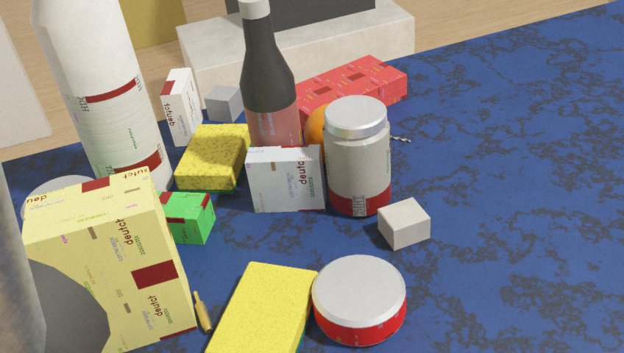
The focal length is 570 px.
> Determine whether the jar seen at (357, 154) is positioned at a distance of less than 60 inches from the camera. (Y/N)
Y.
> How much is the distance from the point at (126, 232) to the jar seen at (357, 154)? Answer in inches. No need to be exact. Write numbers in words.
Nine inches.
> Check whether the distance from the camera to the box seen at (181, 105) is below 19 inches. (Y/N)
N.
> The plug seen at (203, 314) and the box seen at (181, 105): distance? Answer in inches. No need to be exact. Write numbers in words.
Twelve inches.
